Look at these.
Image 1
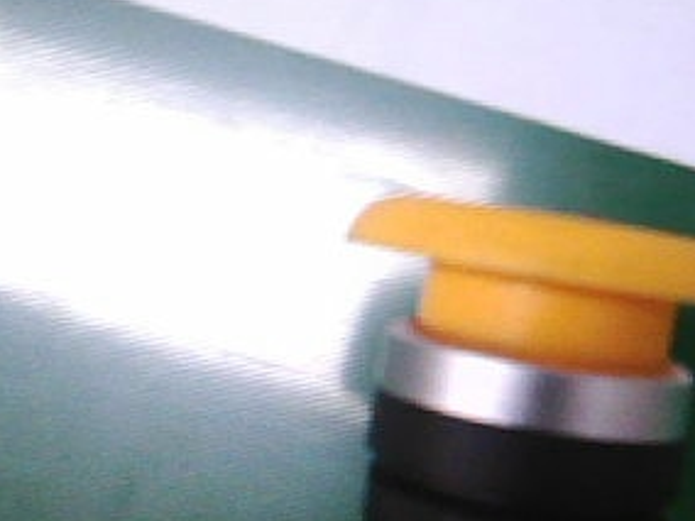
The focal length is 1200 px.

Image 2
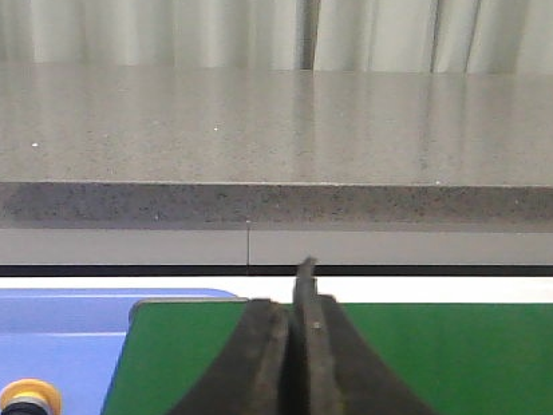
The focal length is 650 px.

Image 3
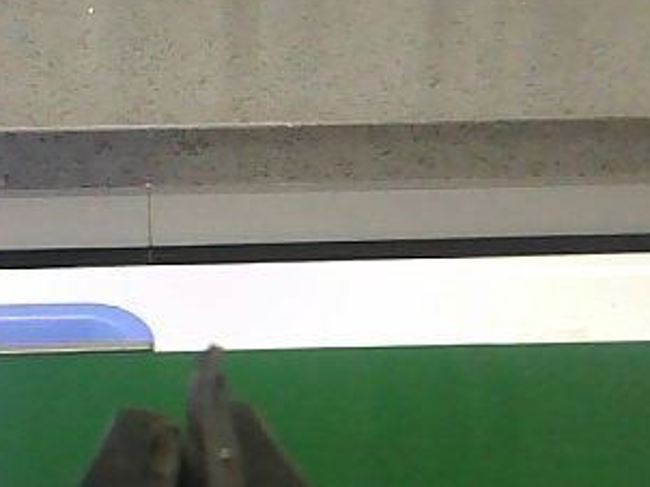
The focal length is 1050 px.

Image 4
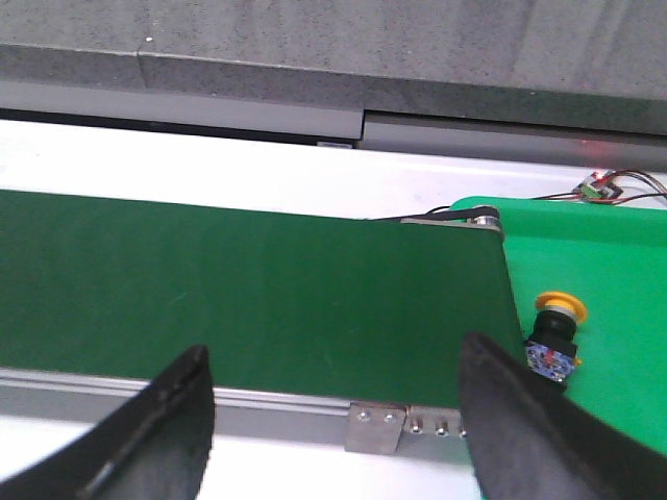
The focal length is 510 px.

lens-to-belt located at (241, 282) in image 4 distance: 350 mm
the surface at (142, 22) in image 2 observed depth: 1165 mm
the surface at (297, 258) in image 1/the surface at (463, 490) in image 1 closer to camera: The surface at (463, 490) in image 1
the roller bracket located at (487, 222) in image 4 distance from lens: 400 mm
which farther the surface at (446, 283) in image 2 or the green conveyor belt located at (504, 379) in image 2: The surface at (446, 283) in image 2
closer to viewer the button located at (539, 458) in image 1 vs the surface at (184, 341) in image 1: The button located at (539, 458) in image 1
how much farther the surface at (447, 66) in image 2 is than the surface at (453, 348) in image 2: 800 mm
